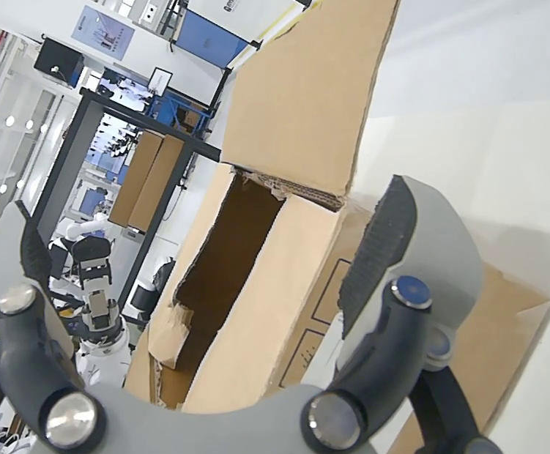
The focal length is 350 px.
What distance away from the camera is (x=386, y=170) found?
41.1 cm

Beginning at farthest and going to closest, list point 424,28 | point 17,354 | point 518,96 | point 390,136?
point 424,28 > point 518,96 > point 390,136 > point 17,354

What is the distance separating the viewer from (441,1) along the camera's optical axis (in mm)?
1388

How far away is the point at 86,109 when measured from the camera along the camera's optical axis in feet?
3.025

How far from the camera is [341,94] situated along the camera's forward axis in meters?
0.182

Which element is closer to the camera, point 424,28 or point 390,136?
point 390,136

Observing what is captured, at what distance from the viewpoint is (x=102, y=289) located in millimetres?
515

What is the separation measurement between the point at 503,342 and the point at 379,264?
0.593ft

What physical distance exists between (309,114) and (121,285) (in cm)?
104.5

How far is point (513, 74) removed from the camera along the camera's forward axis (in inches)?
40.07

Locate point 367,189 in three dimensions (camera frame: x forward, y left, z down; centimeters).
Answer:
(43.2, -10.2, -3.8)

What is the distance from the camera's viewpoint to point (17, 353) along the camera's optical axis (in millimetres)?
67

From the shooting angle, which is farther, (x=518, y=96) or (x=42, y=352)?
(x=518, y=96)

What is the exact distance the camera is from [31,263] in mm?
91

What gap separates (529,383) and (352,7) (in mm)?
235

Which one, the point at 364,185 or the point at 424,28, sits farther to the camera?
the point at 424,28

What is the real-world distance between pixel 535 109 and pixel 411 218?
0.256 meters

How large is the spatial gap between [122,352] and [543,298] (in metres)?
0.548

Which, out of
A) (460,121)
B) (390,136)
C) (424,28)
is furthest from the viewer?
(424,28)

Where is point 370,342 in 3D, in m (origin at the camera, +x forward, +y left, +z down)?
(0.080, -0.018, 0.024)

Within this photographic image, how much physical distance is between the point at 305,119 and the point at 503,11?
1.282 meters

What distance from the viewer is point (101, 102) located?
3.005ft

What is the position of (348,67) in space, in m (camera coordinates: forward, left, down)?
(0.178, -0.037, -0.079)
